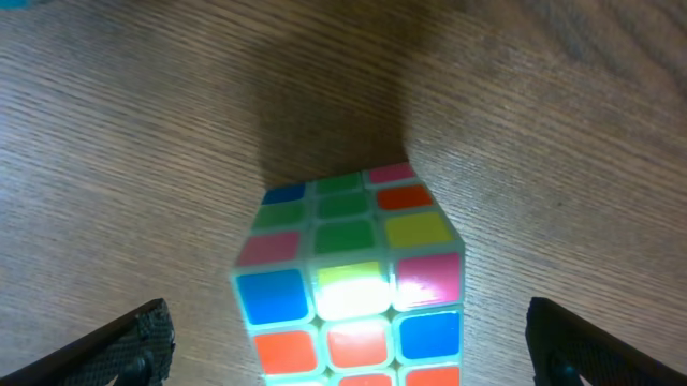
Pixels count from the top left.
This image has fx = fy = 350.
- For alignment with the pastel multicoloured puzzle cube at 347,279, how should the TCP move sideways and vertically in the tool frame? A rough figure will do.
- right by 0 cm; up by 2 cm
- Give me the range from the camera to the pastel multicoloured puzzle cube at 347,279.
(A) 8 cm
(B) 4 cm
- (A) 8 cm
